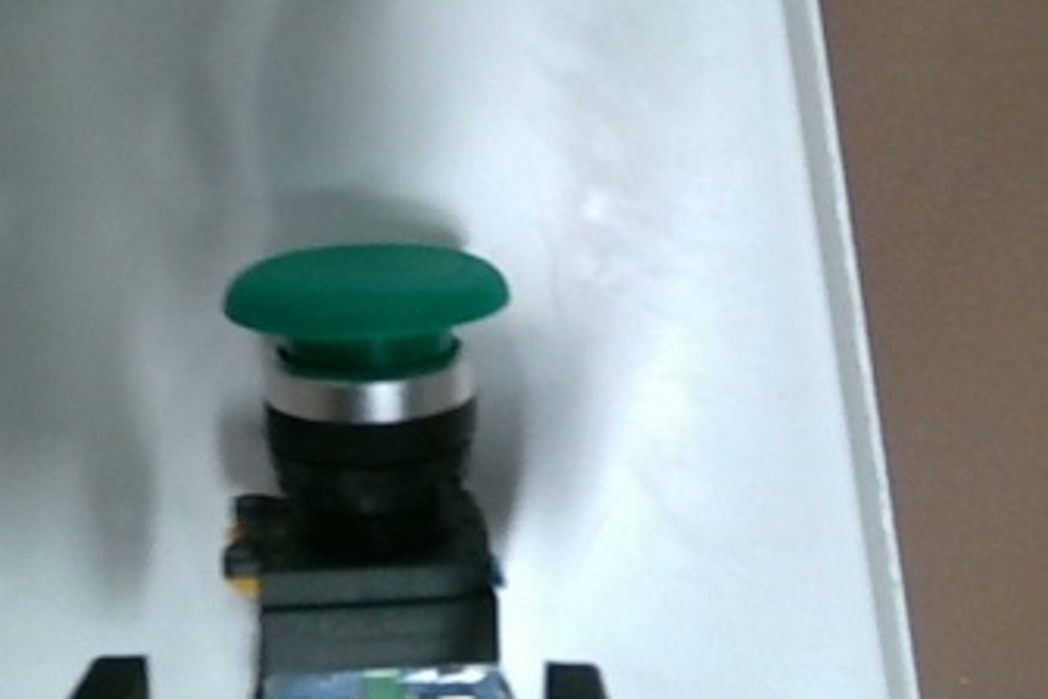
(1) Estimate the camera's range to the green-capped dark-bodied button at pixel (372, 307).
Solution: 0.156 m.
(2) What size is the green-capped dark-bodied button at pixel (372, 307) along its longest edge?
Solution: 0.036 m.
